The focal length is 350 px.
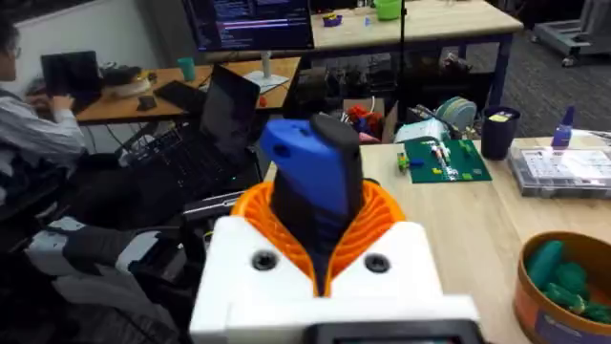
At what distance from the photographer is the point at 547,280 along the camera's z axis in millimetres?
447

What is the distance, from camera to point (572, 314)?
1.232 feet

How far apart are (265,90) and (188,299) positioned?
50.88 inches

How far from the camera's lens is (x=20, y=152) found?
136.0cm

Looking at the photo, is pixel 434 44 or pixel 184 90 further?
pixel 434 44

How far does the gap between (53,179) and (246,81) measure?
1093 millimetres

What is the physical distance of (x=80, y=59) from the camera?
5.665ft

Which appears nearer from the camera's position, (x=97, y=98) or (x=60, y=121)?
(x=60, y=121)

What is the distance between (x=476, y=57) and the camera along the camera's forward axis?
3592 mm

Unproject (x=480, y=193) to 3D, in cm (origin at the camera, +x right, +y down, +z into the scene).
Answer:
(34.1, 5.3, 69.6)

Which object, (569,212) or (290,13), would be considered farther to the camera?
(290,13)

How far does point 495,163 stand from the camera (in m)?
0.767

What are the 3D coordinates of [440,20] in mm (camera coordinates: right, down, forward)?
(839, -939, 2237)

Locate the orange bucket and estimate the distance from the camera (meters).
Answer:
(564,286), 0.445 meters

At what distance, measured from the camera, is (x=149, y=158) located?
99.3 centimetres

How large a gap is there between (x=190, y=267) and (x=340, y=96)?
266.7 cm

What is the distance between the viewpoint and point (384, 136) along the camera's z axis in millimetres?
1106

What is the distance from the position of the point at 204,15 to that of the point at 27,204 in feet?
3.335
